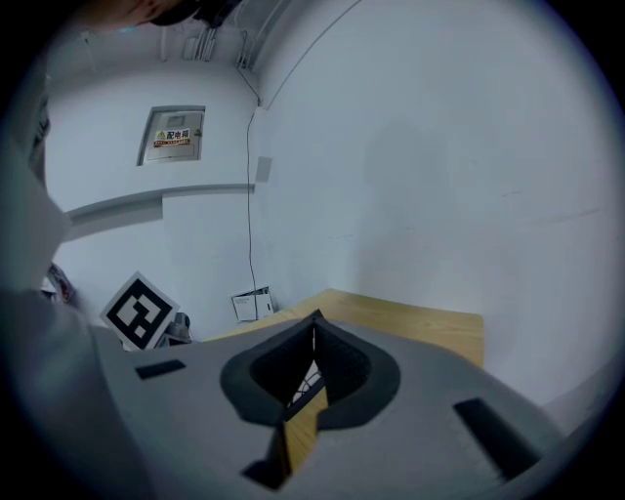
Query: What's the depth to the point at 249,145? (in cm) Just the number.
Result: 95.6
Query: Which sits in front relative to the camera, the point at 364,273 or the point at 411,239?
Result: point at 411,239
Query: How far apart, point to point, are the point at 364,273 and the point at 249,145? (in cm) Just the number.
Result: 119.8
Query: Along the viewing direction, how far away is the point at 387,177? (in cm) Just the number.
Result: 40.0
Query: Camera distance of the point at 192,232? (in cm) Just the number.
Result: 80.3
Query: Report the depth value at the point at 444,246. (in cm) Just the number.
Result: 31.1
